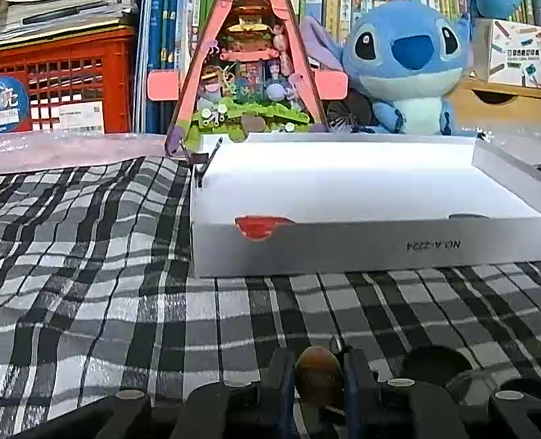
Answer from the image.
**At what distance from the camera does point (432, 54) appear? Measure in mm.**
510 mm

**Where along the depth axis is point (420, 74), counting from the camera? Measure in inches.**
20 in

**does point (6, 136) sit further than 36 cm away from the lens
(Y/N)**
Y

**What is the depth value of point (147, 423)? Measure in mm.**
86 mm

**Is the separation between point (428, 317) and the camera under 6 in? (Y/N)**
N

